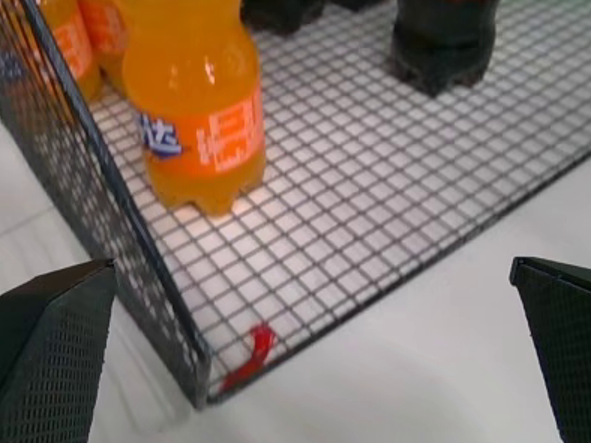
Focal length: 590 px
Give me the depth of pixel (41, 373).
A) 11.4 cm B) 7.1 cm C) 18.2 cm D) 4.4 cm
B)
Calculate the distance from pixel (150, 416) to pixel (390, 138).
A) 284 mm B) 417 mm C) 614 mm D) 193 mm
D)
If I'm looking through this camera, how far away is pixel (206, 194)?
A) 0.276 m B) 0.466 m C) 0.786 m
A)
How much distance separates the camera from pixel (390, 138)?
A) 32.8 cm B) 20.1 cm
A)
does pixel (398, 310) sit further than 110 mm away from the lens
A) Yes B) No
A)
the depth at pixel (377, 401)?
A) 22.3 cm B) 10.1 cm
A)
